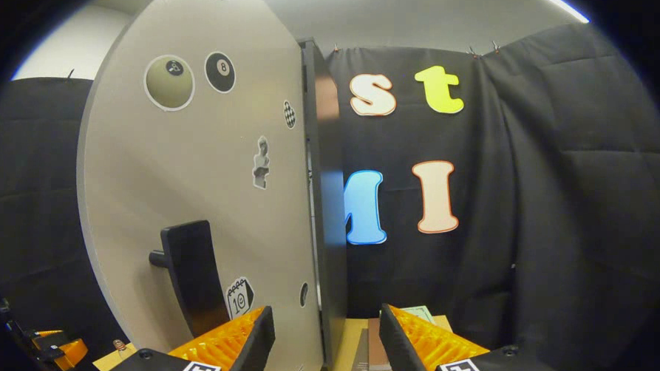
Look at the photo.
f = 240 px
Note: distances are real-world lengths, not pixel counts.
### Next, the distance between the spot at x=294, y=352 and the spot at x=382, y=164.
Estimated: 72.6 cm.

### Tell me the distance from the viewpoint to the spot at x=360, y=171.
Roughly 84.3 cm.

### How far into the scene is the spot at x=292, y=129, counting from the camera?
I'd say 32.2 cm.

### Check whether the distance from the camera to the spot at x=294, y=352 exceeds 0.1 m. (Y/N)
Y.

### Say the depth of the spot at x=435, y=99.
I'd estimate 85.5 cm.

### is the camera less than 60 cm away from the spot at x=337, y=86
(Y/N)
N.

